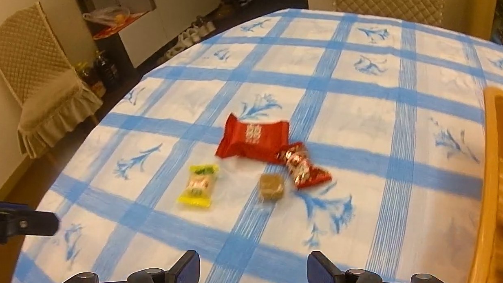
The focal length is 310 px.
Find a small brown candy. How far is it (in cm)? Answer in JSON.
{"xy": [272, 186], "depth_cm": 26.4}
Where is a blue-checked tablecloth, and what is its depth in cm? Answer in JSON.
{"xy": [356, 114], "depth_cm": 31.8}
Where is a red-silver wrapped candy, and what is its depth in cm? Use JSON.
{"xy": [303, 169], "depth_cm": 26.5}
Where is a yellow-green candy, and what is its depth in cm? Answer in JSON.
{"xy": [198, 185], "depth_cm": 28.2}
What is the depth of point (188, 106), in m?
0.387
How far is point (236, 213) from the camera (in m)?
0.267
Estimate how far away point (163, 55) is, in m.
2.138
